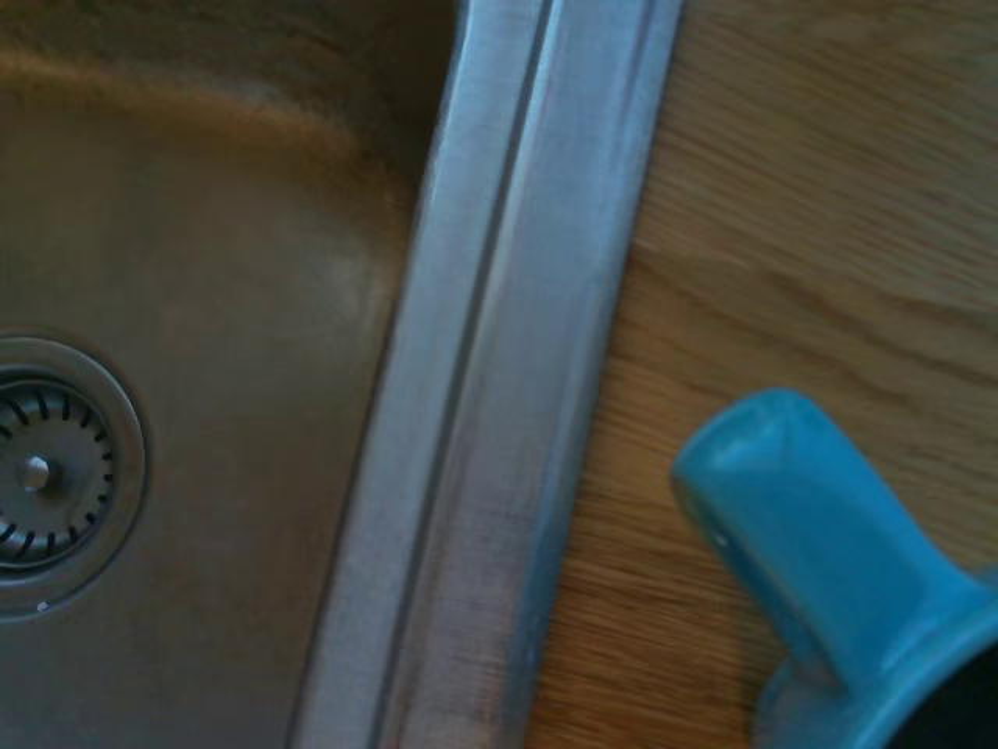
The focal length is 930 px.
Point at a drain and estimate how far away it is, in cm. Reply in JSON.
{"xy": [56, 451], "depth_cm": 39.2}
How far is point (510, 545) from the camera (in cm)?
17.7
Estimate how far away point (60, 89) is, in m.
0.40
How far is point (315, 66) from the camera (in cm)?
36.1
